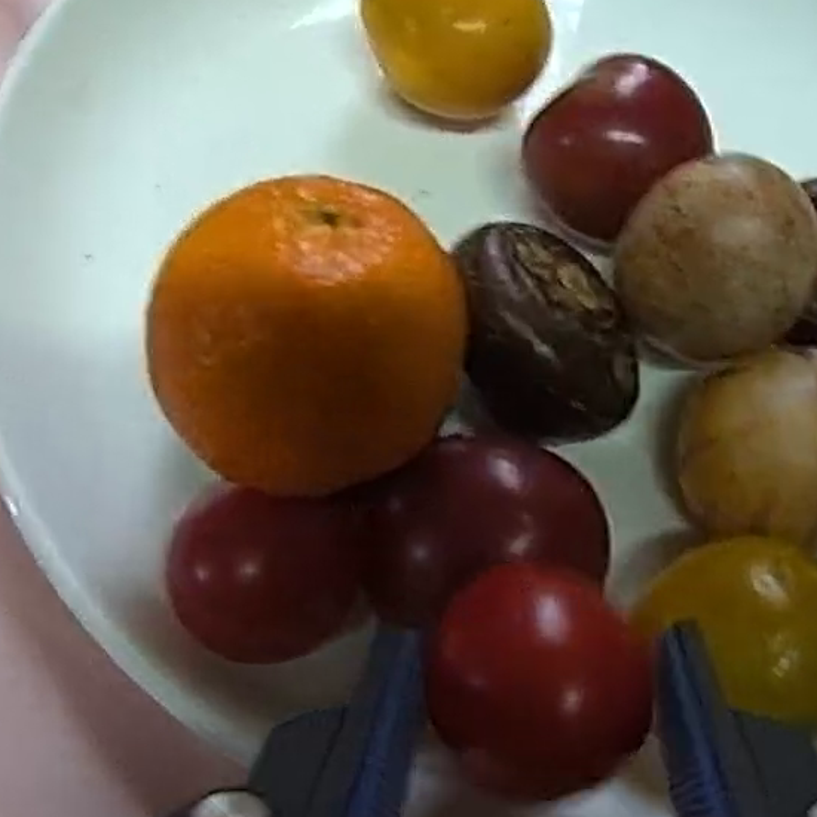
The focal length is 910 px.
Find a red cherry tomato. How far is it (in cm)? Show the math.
Pixel: (536, 679)
Edges: (460, 592), (608, 774)
Span in the image = √((608 - 460)² + (774 - 592)²) = 235 px
Real span ≈ 3.1 cm
Depth = focal length · real span / span in the image = 910 · 3.1 / 235 = 12.0 cm
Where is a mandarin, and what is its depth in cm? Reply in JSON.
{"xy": [306, 311], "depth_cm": 11.4}
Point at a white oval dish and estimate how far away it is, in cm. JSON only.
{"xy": [199, 63], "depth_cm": 18.8}
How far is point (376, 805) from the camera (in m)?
0.082
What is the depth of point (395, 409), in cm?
12.4
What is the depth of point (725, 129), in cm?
21.8
